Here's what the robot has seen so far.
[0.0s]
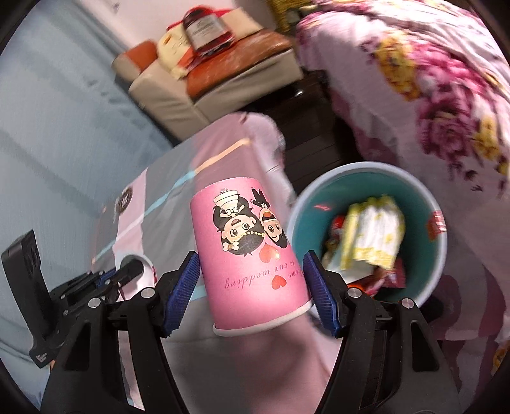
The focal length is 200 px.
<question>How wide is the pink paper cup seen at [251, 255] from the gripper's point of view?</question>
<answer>~0.051m</answer>
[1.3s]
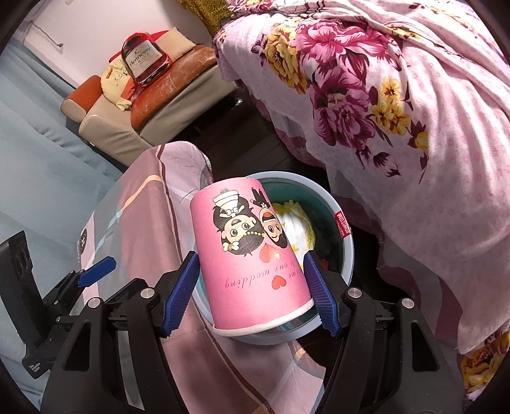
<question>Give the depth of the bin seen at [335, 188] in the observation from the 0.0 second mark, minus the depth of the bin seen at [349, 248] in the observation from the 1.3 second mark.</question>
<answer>0.104m</answer>
